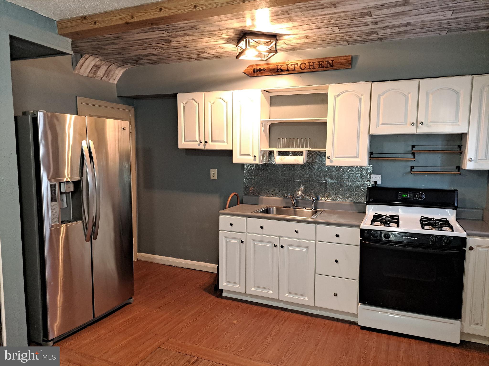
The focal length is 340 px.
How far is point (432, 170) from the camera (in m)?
3.109
